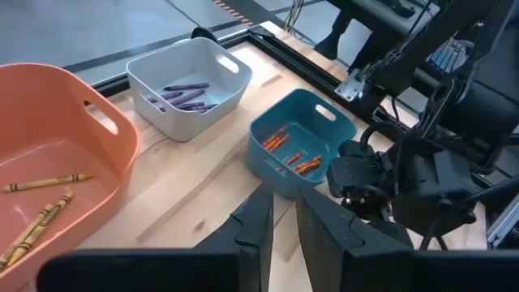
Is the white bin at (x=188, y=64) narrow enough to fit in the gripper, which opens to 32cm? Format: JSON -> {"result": true}
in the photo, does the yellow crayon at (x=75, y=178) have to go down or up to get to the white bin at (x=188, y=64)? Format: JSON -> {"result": "up"}
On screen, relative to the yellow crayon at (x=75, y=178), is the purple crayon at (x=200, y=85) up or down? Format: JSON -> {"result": "up"}
